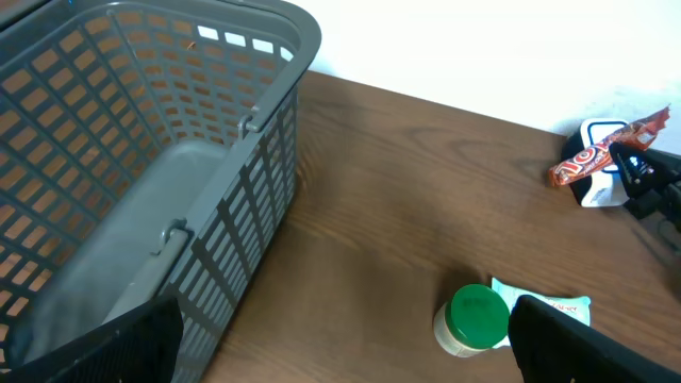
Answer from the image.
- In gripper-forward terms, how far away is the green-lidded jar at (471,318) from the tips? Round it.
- 20cm
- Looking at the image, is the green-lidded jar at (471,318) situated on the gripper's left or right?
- right
